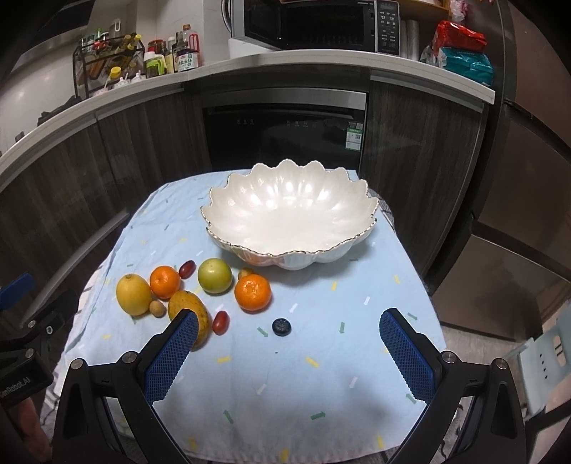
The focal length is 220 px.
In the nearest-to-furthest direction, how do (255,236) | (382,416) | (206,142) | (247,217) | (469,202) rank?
1. (382,416)
2. (255,236)
3. (247,217)
4. (469,202)
5. (206,142)

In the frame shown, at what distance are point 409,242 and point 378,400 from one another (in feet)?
2.02

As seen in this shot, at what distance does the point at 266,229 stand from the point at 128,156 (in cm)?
54.4

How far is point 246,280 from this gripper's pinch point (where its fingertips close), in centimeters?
13.8

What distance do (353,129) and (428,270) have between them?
563 millimetres

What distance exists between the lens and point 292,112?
55.9cm

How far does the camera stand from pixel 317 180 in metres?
0.43

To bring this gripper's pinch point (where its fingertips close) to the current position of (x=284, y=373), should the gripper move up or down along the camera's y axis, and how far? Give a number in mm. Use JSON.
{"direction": "down", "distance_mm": 98}

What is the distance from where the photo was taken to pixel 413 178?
1.739 feet

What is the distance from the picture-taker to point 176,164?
0.71 metres

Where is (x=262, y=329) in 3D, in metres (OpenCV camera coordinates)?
(-0.031, 0.098, 0.246)

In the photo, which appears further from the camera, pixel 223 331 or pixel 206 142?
pixel 206 142

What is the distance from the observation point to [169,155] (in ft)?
2.17

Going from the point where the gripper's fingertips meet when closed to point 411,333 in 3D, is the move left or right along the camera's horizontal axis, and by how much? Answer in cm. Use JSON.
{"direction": "right", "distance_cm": 5.2}

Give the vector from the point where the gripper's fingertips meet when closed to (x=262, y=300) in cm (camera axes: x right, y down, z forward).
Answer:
(-3.2, 2.7, 12.1)

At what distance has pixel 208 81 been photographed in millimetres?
567

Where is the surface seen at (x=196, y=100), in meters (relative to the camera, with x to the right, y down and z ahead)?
(-0.346, -0.545, 0.636)

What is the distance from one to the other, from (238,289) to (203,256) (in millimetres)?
121

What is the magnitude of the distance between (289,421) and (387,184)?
61.9 centimetres

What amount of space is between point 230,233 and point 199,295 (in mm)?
115

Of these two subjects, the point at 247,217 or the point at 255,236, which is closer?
the point at 255,236

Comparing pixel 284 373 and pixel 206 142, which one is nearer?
pixel 284 373

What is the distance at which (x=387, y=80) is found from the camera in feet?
1.27

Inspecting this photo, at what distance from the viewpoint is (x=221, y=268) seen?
27.3 centimetres

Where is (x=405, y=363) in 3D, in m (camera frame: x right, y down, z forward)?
(0.049, 0.050, 0.074)

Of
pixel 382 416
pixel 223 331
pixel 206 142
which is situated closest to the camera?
pixel 382 416

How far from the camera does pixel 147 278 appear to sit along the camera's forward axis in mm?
299
